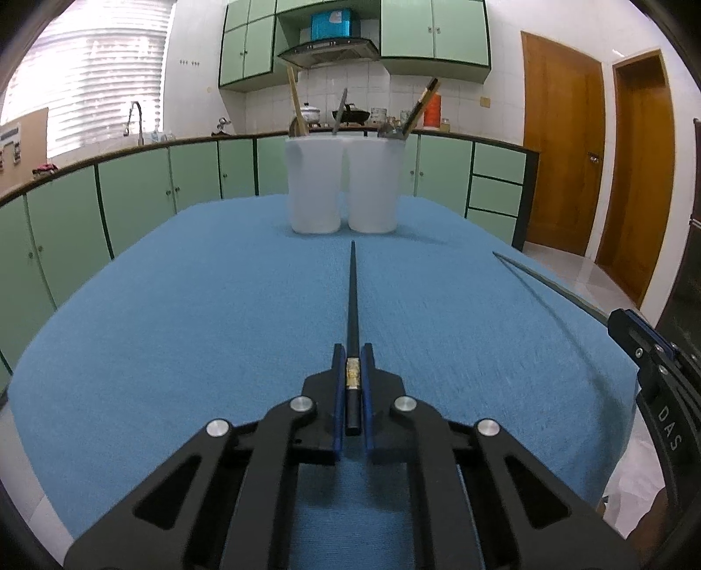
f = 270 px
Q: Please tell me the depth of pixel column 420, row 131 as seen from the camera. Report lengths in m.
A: 1.505m
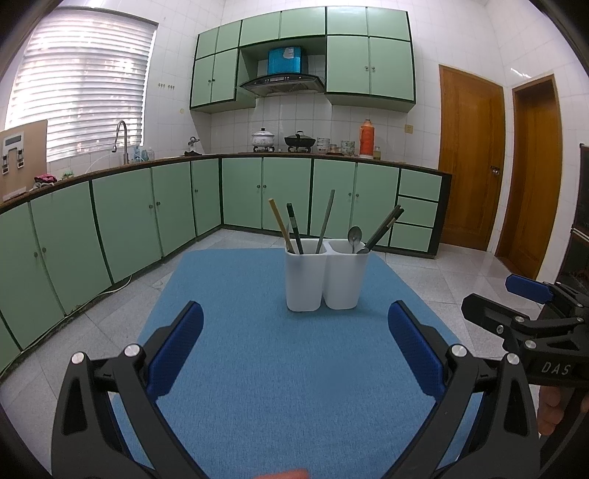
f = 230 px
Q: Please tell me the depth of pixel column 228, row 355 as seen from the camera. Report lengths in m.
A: 0.303m
